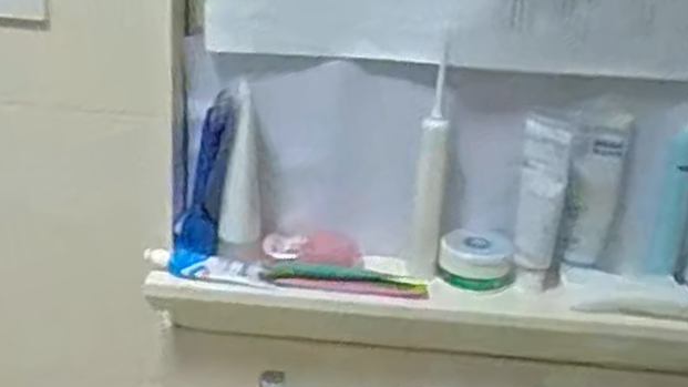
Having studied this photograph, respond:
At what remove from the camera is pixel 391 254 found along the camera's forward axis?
839 mm

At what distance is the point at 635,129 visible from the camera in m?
0.78

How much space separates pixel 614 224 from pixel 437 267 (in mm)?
168

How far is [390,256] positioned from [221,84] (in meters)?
0.23

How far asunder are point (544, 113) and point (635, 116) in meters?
0.08

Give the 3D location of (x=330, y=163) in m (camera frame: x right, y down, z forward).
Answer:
(-0.012, -0.028, 0.833)

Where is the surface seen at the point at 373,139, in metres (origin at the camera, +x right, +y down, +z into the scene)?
(0.028, -0.050, 0.816)

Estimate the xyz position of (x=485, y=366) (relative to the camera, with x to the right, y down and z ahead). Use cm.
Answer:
(14.1, 17.2, 86.7)

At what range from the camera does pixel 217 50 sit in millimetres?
788

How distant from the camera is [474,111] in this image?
2.556 ft

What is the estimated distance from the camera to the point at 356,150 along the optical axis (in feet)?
2.70

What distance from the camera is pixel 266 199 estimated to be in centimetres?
84.1

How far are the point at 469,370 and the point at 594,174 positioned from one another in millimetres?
230

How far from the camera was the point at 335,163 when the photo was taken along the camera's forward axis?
83.1 centimetres

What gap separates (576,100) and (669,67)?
0.09 m

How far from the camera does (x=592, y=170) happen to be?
2.619 ft

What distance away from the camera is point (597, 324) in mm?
788

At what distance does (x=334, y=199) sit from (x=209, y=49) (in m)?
0.18
